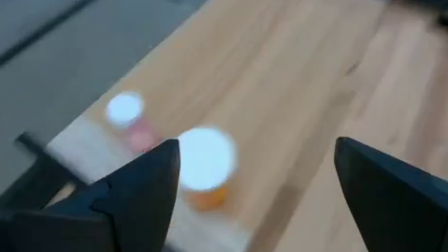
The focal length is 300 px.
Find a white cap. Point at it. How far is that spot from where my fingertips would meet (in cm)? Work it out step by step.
Where the fingertips would meet: at (257, 152), depth ~ 11.0 cm
White cap: at (206, 144), depth ~ 20.7 cm
Ahead = object depth - fingertip depth = 20.7 - 11.0 = 9.7 cm
Right of the fingertips ~ -2.6 cm
Down from the fingertips ~ 1.2 cm
Total distance = sqrt(ahead**2 + right**2 + down**2) = sqrt(9.7**2 + (-2.6)**2 + 1.2**2) = 10.1 cm
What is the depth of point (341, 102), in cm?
48.6
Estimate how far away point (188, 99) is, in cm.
30.8
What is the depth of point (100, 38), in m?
1.670
